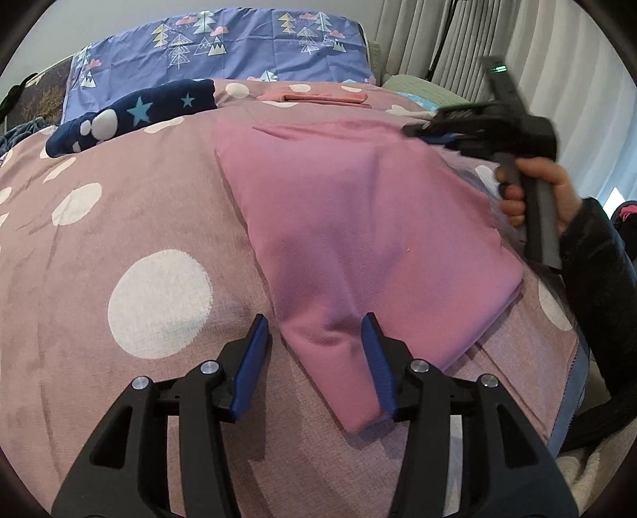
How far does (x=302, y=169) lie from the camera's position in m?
0.157

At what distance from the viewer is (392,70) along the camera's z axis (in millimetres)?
1126

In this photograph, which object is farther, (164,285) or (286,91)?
(286,91)

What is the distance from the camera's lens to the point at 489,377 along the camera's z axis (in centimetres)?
6.3

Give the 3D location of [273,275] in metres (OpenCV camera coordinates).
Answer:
(-0.021, 0.008, 0.119)

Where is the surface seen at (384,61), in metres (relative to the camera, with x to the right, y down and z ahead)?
(0.429, -1.229, 1.107)

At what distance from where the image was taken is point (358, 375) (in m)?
0.098

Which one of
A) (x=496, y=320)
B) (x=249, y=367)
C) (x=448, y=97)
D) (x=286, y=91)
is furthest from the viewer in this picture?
(x=448, y=97)

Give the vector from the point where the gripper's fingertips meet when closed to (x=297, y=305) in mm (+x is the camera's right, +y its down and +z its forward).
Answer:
(-8, -13, -16)

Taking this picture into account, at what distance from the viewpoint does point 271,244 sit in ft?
0.409

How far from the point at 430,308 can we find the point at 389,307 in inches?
0.99

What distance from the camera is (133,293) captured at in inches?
4.40

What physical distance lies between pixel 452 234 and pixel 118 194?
0.279m

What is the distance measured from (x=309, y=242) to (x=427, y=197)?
10.6cm

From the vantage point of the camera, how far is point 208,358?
10.0cm

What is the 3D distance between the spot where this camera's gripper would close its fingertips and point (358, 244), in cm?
5.0

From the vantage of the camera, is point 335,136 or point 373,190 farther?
point 335,136

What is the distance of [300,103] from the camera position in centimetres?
35.3

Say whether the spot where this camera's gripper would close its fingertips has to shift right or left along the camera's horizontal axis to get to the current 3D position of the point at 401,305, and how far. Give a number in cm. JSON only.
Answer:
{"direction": "right", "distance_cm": 4.7}

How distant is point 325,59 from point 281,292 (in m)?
1.214

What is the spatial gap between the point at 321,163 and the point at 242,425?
0.542ft

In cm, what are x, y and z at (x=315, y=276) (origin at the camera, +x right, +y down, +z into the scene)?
(0.0, 0.9, 11.9)

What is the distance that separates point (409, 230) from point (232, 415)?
14.1cm

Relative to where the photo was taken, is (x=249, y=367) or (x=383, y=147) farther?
(x=383, y=147)

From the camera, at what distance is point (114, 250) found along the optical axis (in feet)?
0.412

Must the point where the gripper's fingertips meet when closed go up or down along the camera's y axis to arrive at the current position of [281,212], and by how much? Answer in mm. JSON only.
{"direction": "up", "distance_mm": 61}

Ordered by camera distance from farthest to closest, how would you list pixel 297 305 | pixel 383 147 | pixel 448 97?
pixel 448 97 > pixel 383 147 > pixel 297 305
